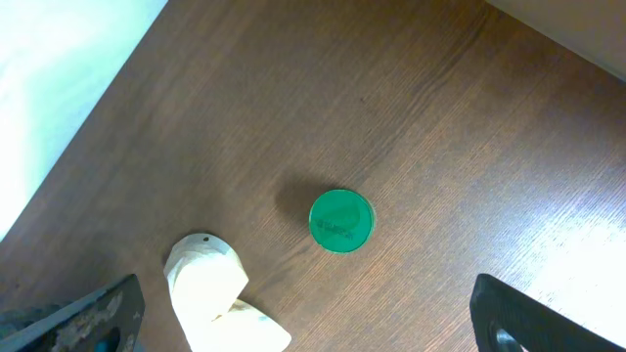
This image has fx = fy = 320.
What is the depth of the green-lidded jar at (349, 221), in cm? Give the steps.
True size ≈ 6.8 cm
Endpoints: (309, 221), (375, 221)
Size in the image = 375 - 309 = 66 px
Distance = focal length · true size / size in the image = 320 · 6.8 / 66 = 33.0 cm
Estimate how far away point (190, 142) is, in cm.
47.7
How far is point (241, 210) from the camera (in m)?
0.447
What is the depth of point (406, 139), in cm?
40.0
